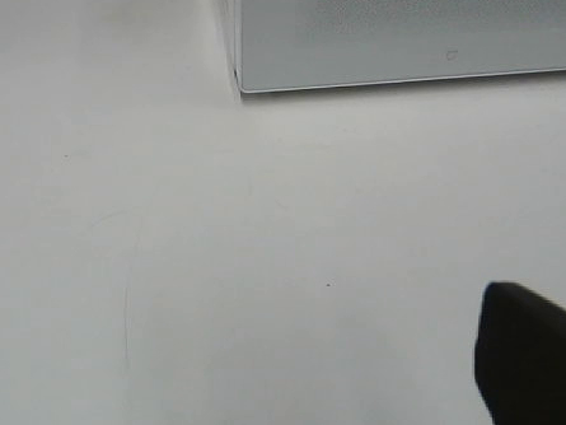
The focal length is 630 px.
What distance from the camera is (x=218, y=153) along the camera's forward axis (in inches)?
19.48

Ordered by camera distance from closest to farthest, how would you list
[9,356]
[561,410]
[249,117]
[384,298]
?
[561,410] → [9,356] → [384,298] → [249,117]

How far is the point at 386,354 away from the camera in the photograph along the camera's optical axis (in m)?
0.391

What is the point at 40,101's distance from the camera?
526mm

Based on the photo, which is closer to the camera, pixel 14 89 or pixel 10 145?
pixel 10 145

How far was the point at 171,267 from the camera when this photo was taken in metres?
0.423

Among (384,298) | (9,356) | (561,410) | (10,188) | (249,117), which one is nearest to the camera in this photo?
(561,410)

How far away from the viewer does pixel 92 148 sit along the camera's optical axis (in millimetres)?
492

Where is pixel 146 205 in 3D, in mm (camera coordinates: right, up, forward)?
(-101, 5, 457)

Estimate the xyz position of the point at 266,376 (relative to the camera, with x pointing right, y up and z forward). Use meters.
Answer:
(-0.010, -0.097, 0.377)

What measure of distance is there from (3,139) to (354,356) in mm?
324

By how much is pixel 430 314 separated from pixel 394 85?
22.7cm

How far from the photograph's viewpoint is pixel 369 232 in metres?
0.451

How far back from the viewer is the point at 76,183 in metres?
0.468

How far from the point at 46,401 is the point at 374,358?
0.643 feet

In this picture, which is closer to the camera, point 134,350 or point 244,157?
point 134,350

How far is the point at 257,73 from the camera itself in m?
0.506

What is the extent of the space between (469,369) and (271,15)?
0.278m

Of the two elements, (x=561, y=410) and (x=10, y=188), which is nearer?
(x=561, y=410)

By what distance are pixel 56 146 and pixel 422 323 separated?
1.008ft

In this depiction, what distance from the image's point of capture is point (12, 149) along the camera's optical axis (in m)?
0.487

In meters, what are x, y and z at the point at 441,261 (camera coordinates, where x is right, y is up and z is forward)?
(0.107, -0.033, 0.438)

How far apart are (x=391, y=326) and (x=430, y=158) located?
0.512 ft
